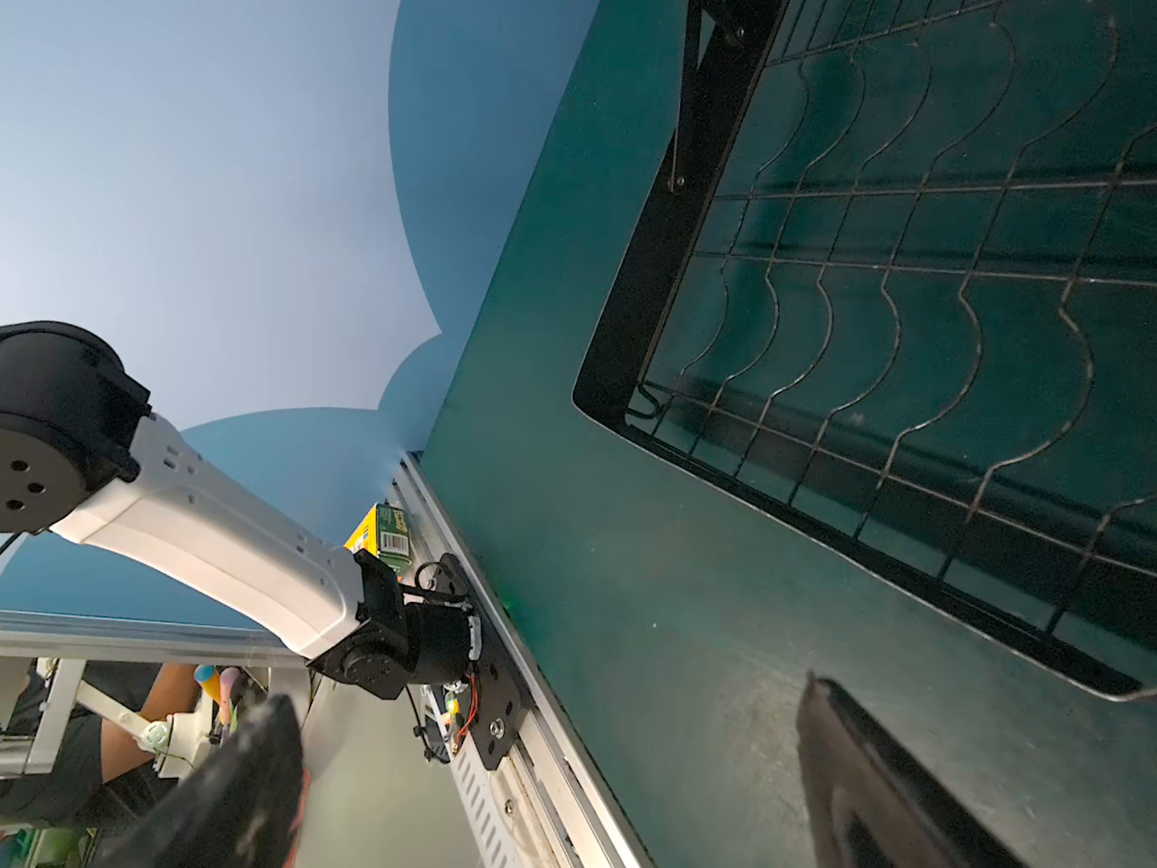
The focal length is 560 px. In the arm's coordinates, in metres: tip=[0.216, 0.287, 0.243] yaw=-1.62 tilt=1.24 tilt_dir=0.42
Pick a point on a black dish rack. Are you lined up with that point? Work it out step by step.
Black dish rack: at (969, 316)
Going straight down, the gripper lands at: (1008, 737)
Offset right in the picture ≈ 0.046 m, ignoring height (the point only appears left of the landing spot because of the viewpoint)
Offset up in the picture ≈ 0.157 m
Picture right, in the arm's axes = (cos(yaw), sin(yaw)) = (cos(-1.62), sin(-1.62)) = (-0.049, -0.999)
Picture up, in the arm's axes = (-sin(yaw), cos(yaw)) = (0.999, -0.049)
Move = offset right × picture right + offset up × picture up = 0.046 × (-0.049, -0.999) + 0.157 × (0.999, -0.049) = (0.155, -0.054) m
Target = tip + move = (0.216, 0.287) + (0.155, -0.054) = (0.371, 0.233) m
Length of the move = √(0.155² + (-0.054)²) = 0.164 m
Lined up (within 0.02 m)? 0.164 ≥ 0.02, so no
